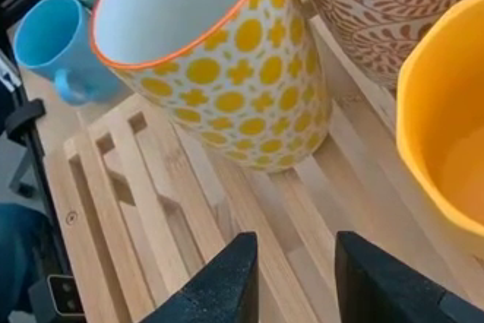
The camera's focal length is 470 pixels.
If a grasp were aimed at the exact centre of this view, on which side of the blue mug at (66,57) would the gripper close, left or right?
right
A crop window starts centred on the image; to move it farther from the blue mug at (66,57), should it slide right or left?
right
